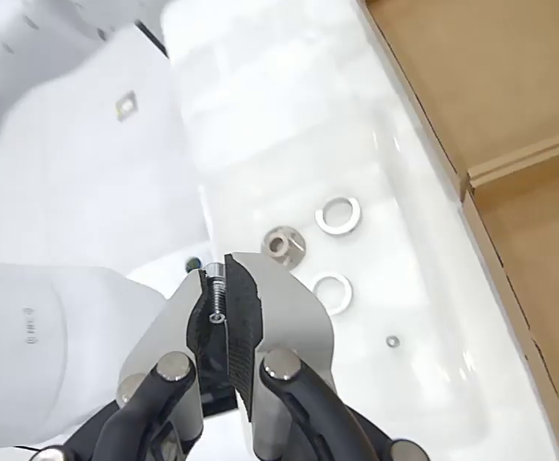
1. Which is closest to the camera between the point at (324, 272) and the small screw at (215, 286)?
the small screw at (215, 286)
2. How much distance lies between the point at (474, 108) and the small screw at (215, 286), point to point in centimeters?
38.9 cm
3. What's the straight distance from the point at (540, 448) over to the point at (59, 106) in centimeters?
250.0 cm
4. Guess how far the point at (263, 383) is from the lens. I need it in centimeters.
8.0 cm
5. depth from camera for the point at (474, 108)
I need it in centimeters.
40.3 cm
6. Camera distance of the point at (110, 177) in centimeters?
168.0 cm
